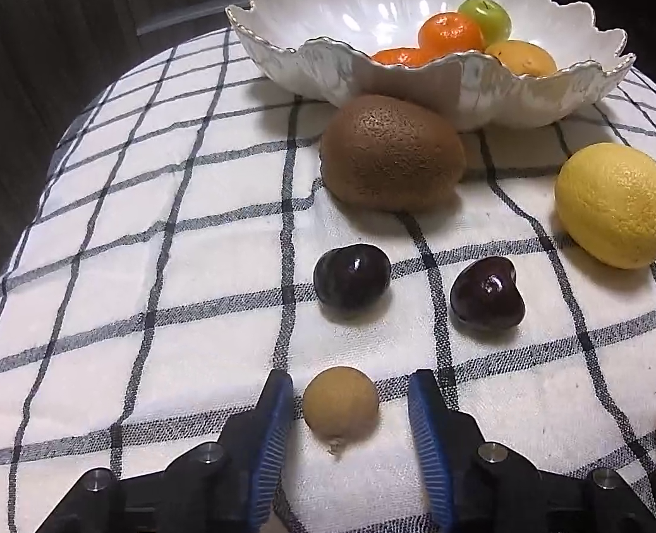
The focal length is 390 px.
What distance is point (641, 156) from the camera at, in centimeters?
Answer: 12.2 centimeters.
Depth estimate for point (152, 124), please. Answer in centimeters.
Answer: Around 25.6 centimeters.
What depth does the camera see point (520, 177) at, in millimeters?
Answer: It's 190 millimeters away.
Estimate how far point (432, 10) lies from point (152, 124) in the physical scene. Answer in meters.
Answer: My estimate is 0.277 meters.
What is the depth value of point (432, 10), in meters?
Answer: Roughly 0.311 meters.
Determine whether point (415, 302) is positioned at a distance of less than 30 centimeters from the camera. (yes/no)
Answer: yes
